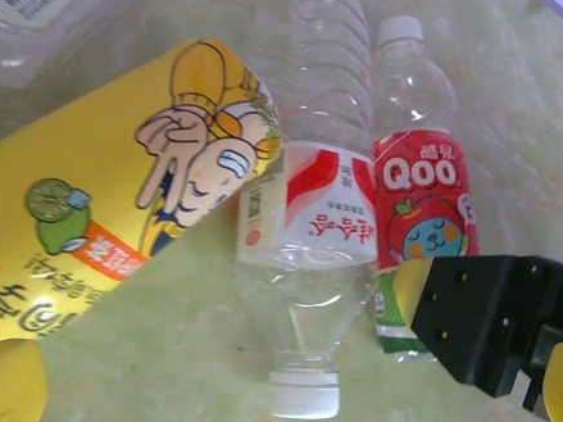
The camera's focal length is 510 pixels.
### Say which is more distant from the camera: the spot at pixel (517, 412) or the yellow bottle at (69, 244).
The spot at pixel (517, 412)

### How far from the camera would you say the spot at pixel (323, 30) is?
0.266 m

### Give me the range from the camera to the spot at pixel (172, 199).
0.182 m

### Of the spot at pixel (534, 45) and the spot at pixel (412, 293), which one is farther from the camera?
The spot at pixel (534, 45)

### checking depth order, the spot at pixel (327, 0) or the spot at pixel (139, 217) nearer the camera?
The spot at pixel (139, 217)

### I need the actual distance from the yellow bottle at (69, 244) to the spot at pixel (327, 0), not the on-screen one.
0.193 m

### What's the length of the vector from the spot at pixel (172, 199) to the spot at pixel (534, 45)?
0.468 m

